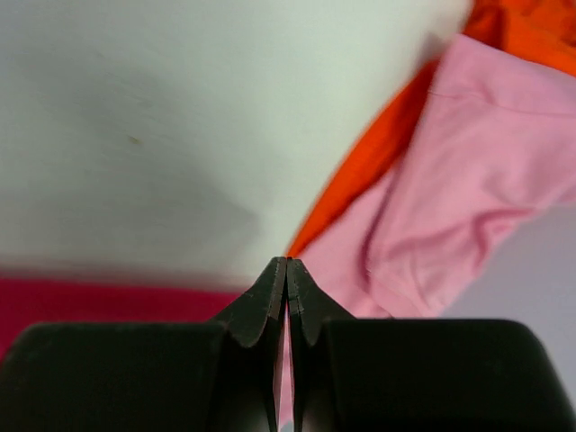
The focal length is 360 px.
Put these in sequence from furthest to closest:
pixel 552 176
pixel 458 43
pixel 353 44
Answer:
pixel 552 176, pixel 458 43, pixel 353 44

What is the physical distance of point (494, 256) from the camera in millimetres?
343

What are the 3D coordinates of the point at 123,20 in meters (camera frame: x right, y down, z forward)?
(-0.041, -0.050, 0.090)

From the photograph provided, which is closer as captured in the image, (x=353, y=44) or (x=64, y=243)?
(x=64, y=243)

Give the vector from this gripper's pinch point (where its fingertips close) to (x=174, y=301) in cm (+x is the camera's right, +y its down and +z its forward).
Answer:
(-4.8, 1.7, 0.4)

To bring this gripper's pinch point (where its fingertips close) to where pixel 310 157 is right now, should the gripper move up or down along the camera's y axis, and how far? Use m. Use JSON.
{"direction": "up", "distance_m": 0.049}

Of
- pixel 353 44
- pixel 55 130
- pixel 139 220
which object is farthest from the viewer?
pixel 353 44

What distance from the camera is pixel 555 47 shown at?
0.200 metres

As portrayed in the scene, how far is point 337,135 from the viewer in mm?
180

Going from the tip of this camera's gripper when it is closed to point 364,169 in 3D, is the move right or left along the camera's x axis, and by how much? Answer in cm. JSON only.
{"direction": "right", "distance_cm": 4.6}

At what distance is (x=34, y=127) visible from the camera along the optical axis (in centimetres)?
8.8

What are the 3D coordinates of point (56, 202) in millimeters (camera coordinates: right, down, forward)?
(-66, -3, 101)

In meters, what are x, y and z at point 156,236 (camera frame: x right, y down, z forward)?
(-0.048, 0.008, 0.132)

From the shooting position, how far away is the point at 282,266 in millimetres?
128

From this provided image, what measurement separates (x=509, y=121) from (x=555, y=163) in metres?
0.041

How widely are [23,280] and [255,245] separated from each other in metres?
0.097

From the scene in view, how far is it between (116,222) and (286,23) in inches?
3.58

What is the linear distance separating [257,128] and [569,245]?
12.54 inches

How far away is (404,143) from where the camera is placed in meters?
0.205

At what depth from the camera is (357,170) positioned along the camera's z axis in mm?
203

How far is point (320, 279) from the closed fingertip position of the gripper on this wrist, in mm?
86

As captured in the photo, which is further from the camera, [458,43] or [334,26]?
[458,43]

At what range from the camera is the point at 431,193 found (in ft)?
0.677

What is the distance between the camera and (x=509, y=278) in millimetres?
333

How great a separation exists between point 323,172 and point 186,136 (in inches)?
3.44

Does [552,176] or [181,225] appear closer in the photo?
[181,225]

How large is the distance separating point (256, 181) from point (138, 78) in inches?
2.65
